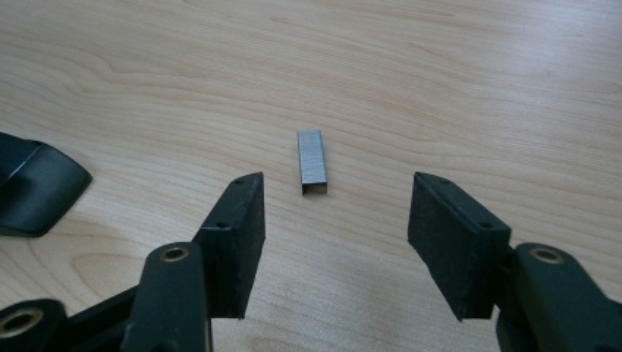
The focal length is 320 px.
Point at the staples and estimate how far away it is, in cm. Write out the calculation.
Pixel: (313, 163)
Edge pixels: (300, 163), (325, 161)
Size in pixels = √((325 - 300)² + (163 - 161)²) = 25 px
Actual size ≈ 1.2 cm
Depth = focal length × actual size / size in pixels = 320 × 1.2 / 25 = 15.4 cm
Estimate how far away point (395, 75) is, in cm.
21.8
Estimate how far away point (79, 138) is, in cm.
18.6
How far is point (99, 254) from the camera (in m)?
0.142
